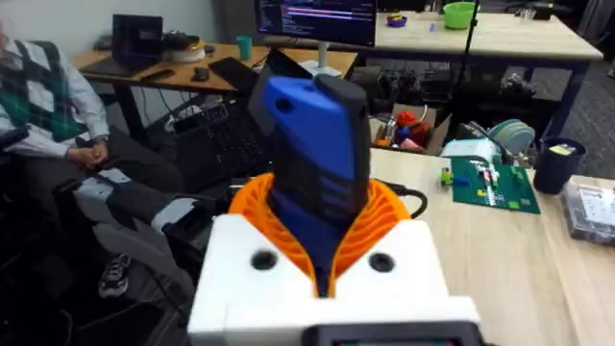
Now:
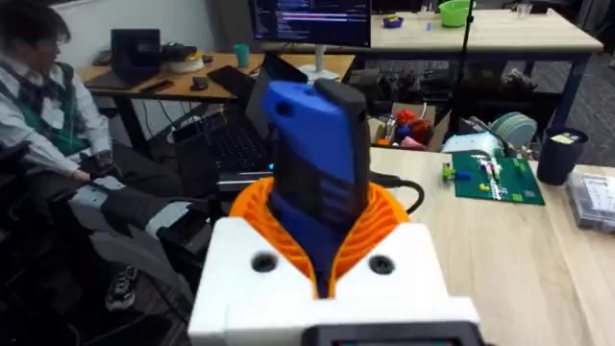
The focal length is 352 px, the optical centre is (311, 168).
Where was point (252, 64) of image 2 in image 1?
[255, 57]
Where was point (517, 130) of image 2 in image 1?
[515, 137]
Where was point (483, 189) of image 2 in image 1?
[481, 196]
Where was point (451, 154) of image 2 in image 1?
[449, 158]
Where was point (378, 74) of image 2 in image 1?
[378, 72]
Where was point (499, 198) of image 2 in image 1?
[495, 205]
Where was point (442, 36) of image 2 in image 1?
[445, 37]
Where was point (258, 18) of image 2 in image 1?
[263, 11]
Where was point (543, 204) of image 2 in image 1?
[538, 212]
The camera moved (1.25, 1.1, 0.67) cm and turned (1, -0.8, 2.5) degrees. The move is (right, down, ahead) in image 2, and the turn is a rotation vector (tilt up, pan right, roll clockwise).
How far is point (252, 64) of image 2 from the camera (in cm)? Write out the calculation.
Same point in image 1: (255, 57)
Lens distortion: small
With the camera's turn undone = (255, 57) rotated by (-1, 0.8, -2.5) degrees = (256, 66)
Disparity in x = 256 - 252 = 4 px, too small to triangulate
Depth: about 180.3 cm
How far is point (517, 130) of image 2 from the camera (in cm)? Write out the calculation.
Same point in image 1: (515, 137)
Lens distortion: small
With the camera's turn undone = (515, 137) rotated by (-1, 0.8, -2.5) degrees = (520, 134)
Disparity in y = 134 - 130 = 4 px, too small to triangulate
Depth: about 100.2 cm
